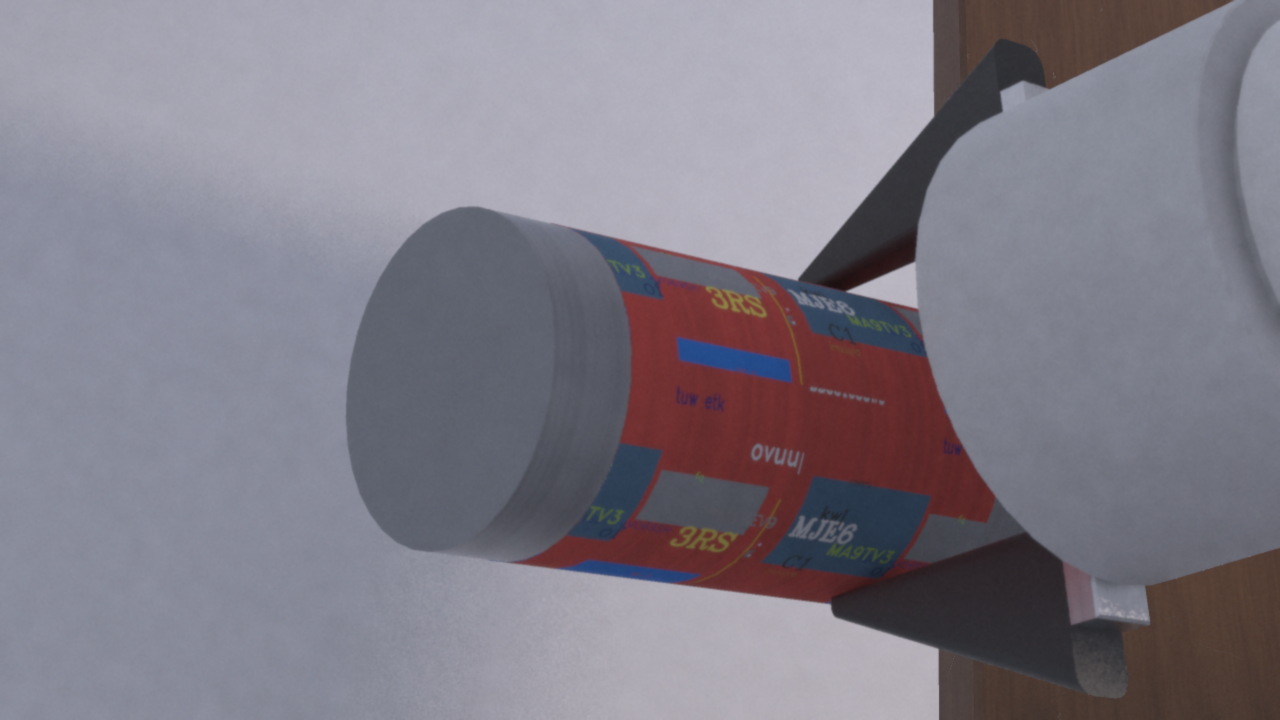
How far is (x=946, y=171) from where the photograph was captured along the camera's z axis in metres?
0.412

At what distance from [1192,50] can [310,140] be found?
5.006 feet

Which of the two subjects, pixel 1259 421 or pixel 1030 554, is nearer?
pixel 1259 421

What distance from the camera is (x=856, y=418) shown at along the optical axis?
17.22 inches

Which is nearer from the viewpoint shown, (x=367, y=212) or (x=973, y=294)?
(x=973, y=294)

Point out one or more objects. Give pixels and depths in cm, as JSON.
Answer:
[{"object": "bottle", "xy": [651, 416], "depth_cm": 40.9}]

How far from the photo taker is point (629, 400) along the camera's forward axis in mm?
407

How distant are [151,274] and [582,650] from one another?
38.2cm

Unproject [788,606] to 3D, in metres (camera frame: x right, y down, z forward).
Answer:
(0.093, 0.154, 1.676)

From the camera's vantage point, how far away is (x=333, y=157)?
186.4cm

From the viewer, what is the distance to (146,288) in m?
1.707

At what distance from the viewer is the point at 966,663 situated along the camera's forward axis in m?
0.756

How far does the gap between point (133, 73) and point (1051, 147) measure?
1.538 m

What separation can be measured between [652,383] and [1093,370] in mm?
69

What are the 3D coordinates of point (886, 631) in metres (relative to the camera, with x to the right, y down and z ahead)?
(0.041, 0.045, 0.447)

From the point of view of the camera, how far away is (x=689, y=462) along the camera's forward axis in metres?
0.416

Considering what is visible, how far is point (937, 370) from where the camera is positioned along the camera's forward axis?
0.400 metres

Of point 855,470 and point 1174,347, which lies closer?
point 1174,347
